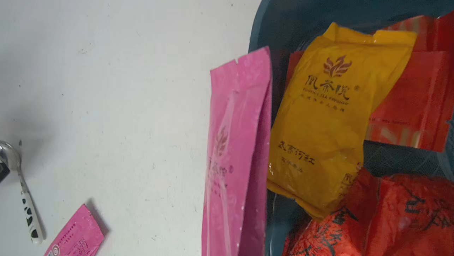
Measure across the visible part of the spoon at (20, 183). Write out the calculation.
Actual size ≈ 16.5 cm
Edge pixels: (2, 140), (43, 239)
Size in the image = √((43 − 2)² + (239 − 140)²) = 107 px
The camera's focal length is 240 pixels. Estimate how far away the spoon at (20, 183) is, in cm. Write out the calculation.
Distance from the camera = focal length × actual size / size in the image = 240 × 16.5 / 107 = 37.0 cm
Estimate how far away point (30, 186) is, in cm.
35.0
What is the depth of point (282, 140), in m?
0.149
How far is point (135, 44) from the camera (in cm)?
27.0
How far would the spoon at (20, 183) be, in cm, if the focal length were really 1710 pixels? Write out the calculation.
Distance from the camera = focal length × actual size / size in the image = 1710 × 16.5 / 107 = 263.7 cm
